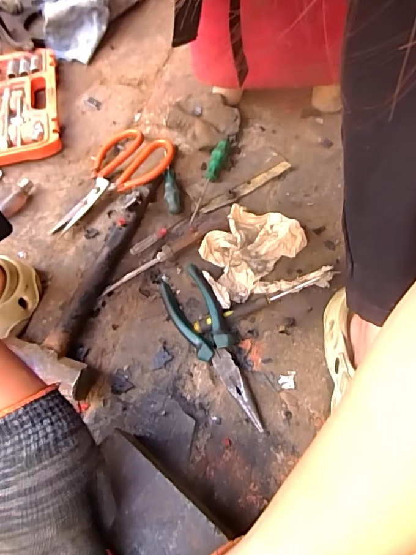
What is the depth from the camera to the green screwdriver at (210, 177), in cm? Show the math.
Edges: (225, 138), (190, 225)
True size across the line of sight ≈ 12.7 cm
Size in pixels = √((225 - 190)² + (225 - 138)²) = 94 px
Focal length ≈ 400 px
Depth = focal length × true size / size in pixels = 400 × 12.7 / 94 = 54.0 cm
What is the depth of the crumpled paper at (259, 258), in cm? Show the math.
Edges: (203, 271), (331, 271)
True size across the line of sight ≈ 15.2 cm
Size in pixels = 331 - 203 = 128 px
Depth = focal length × true size / size in pixels = 400 × 15.2 / 128 = 47.5 cm
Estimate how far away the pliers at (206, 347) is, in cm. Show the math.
Edges: (161, 278), (263, 432)
True size across the line of sight ≈ 19.5 cm
Size in pixels = √((263 - 161)² + (432 - 278)²) = 185 px
Depth = focal length × true size / size in pixels = 400 × 19.5 / 185 = 42.2 cm
